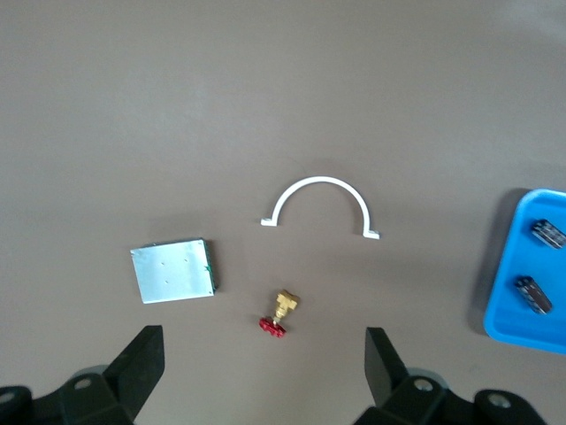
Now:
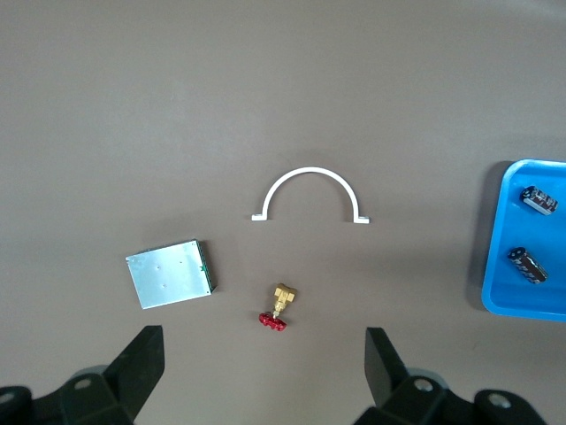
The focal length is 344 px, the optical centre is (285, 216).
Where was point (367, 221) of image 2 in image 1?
[377, 236]
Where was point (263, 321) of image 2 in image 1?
[263, 326]
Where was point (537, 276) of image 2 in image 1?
[542, 307]
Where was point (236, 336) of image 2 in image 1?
[234, 338]
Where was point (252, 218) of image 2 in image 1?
[261, 222]
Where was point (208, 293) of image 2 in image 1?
[210, 293]
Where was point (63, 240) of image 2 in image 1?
[68, 227]
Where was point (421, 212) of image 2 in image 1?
[432, 231]
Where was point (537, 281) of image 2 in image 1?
[541, 311]
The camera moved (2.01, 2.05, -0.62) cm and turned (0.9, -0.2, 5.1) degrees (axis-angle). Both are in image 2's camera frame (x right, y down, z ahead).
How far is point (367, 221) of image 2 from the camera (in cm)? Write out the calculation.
In image 1: (377, 236)
Lens distortion: small
Corrected for the turn = (377, 236) rotated by (-0.9, 0.2, -5.1) degrees = (380, 233)
Shift in x = 380 − 367 = 13 px
Pixels from centre = 380 − 285 = 95 px
Depth = (focal length × move right − pixels from centre × move ahead) / shift = (344 × 2.01 − 95 × (-0.62)) / 13 = (691.44 − (-58.9)) / 13 = 750.34 / 13 = 57.7 cm
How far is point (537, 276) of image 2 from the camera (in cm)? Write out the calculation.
In image 1: (542, 307)
Lens distortion: small
Corrected for the turn = (542, 307) rotated by (-0.9, 0.2, -5.1) degrees = (552, 290)
Shift in x = 552 − 537 = 15 px
Pixels from centre = 552 − 285 = 267 px
Depth = (focal length × move right − pixels from centre × move ahead) / shift = (344 × 2.01 − 267 × (-0.62)) / 15 = (691.44 − (-165.54)) / 15 = 856.98 / 15 = 57.1 cm
